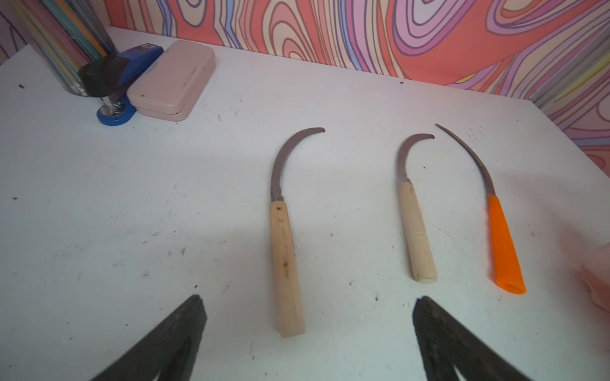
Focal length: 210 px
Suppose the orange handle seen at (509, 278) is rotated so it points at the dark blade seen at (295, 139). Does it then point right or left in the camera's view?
Left

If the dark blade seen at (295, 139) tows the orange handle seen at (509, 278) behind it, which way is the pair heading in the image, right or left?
Left

